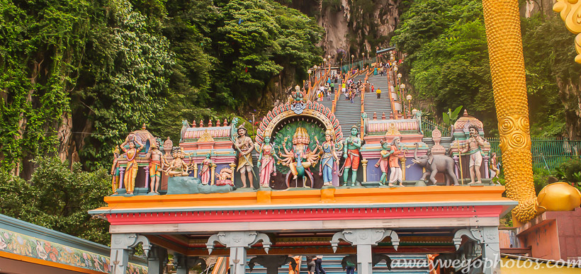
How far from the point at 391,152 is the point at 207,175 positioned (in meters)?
4.90

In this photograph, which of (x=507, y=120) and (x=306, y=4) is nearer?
(x=507, y=120)

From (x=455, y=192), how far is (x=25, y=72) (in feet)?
63.0

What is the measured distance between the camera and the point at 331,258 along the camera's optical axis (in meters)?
20.8

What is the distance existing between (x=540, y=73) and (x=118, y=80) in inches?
951

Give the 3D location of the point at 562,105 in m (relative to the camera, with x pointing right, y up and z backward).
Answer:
(15.78, 1.85, -30.39)

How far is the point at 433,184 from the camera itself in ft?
43.7

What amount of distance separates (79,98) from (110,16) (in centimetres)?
454

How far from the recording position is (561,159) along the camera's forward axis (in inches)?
1040

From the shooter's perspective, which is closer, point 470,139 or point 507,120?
point 470,139

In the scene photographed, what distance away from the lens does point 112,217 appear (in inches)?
534

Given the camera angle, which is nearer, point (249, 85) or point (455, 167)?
point (455, 167)

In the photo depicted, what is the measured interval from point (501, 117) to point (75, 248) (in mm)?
15258

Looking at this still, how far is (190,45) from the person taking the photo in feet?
120

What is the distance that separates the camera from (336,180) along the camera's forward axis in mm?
13727

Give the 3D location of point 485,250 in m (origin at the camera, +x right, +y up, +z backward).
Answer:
(4.55, -2.64, -12.23)

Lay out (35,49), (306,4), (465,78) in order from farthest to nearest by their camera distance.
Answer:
(306,4) > (465,78) > (35,49)

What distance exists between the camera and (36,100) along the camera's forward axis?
24.1m

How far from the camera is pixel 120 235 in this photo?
13.6 metres

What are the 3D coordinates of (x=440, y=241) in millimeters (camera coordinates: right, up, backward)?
(4629, -3217, -16203)

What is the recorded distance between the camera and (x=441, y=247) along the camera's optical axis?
1631cm

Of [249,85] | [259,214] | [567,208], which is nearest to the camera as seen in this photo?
[259,214]

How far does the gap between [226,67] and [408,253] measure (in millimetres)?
30919
